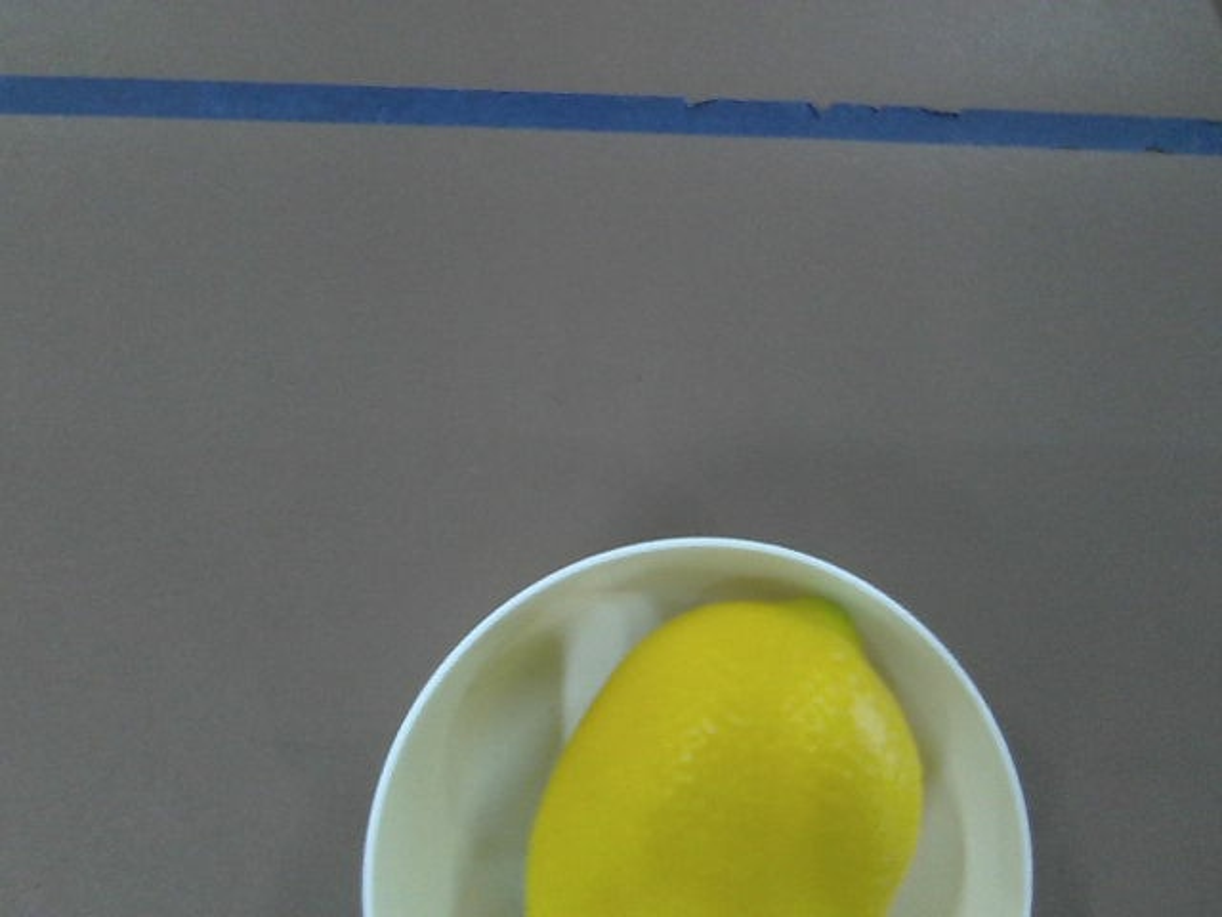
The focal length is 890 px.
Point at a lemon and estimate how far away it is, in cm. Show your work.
Location: (736, 778)
Edge pixels: (560, 758), (917, 758)
Span in the image = 917 − 560 = 357 px
Actual span ≈ 6.8 cm
Depth = focal length × actual span ÷ span in the image = 890 × 6.8 ÷ 357 = 17.0 cm
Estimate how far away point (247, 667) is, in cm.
20.4
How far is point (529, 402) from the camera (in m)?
0.213
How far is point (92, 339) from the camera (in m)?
0.209
